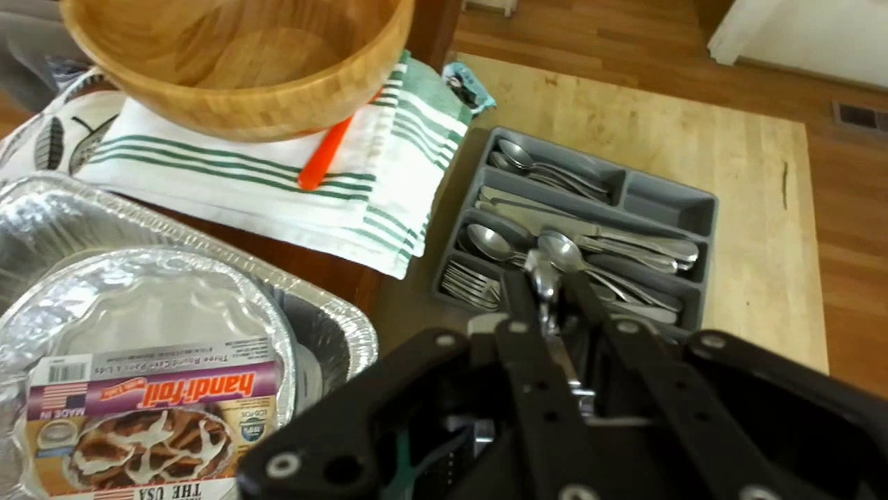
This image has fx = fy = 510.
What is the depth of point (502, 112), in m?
0.734
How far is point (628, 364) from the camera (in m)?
0.106
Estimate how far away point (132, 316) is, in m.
0.389
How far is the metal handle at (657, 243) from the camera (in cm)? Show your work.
Real span ≈ 11.9 cm
Edge pixels: (598, 230), (698, 253)
Span in pixels = sqrt((698 - 598)^2 + (253 - 230)^2) = 103 px
Depth = focal length * real span / span in pixels = 510 * 11.9 / 103 = 58.9 cm
